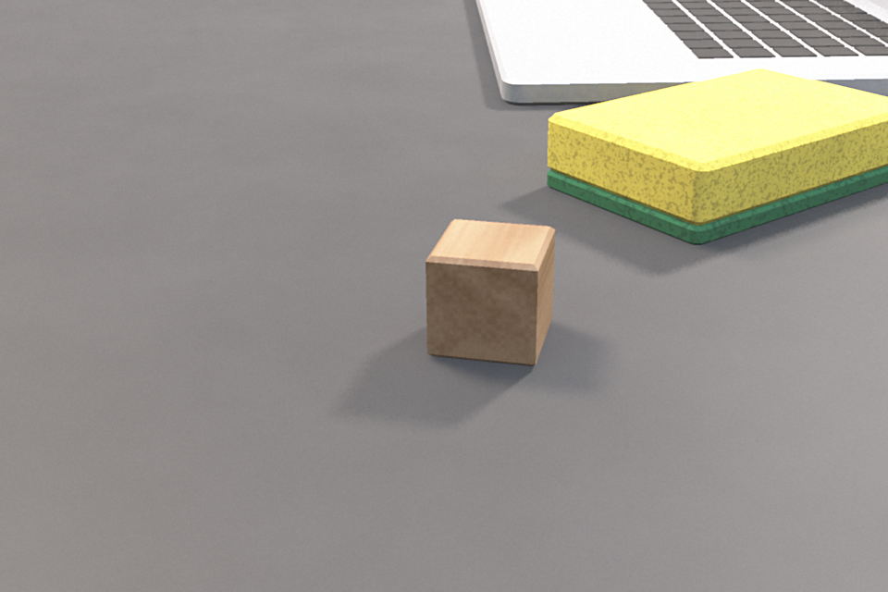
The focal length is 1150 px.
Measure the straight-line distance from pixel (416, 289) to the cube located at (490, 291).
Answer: The direct distance between pixel (416, 289) and the cube located at (490, 291) works out to 53 mm.
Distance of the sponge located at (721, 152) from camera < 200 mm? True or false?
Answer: false
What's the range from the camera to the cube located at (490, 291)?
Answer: The z-distance from the camera to the cube located at (490, 291) is 275 mm.
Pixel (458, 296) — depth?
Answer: In this image, the depth of pixel (458, 296) is roughly 277 mm.
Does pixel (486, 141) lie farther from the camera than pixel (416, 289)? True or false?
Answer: true
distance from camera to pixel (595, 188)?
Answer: In camera coordinates, pixel (595, 188) has a depth of 382 mm.
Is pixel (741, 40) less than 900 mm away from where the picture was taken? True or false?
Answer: true
